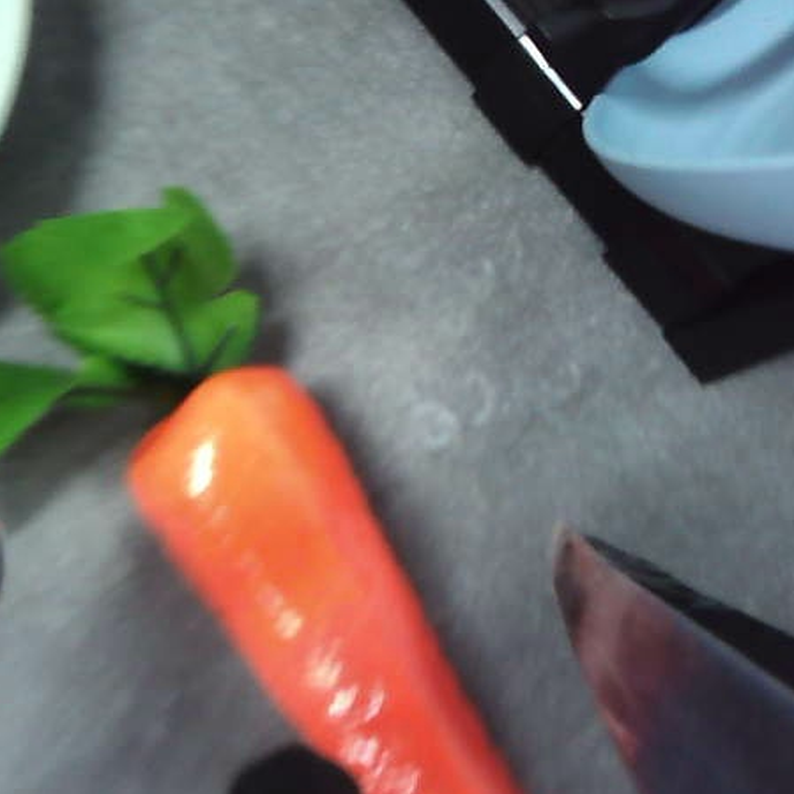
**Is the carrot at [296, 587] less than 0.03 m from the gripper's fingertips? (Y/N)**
Y

